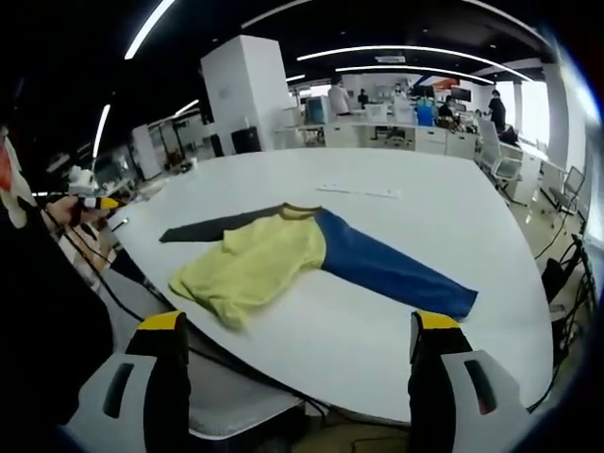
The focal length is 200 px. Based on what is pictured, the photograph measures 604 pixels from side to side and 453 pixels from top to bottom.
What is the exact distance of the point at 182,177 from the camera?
1.40 metres

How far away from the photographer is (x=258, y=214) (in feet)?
2.03

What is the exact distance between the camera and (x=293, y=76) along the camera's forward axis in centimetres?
497.9

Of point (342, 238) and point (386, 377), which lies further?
point (342, 238)

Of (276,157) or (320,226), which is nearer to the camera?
(320,226)

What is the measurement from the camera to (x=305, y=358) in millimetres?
247

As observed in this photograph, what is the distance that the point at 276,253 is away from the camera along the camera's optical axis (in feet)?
1.48

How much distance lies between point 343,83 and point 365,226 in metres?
6.40

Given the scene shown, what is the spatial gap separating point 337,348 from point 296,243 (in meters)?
0.27

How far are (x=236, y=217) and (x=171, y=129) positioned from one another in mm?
6349

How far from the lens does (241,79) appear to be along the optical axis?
238.0cm

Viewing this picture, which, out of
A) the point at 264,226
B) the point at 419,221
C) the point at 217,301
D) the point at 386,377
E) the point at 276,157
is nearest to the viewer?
the point at 386,377

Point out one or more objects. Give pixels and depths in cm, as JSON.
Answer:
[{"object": "black sleeve", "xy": [193, 229], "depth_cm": 62.7}, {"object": "blue sleeve", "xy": [396, 269], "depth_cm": 34.4}, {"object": "thin strip", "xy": [359, 192], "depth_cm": 63.4}, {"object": "garment", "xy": [274, 255], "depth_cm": 44.4}, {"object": "white table", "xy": [444, 212], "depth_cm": 45.4}]

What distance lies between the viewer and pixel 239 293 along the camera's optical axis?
35.7 cm

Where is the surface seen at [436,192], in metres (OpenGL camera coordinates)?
(0.462, 0.114, -0.545)

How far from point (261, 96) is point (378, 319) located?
10.784 ft

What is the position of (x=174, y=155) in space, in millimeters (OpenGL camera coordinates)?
(-3868, 2251, -5096)

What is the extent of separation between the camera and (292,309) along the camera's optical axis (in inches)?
12.82
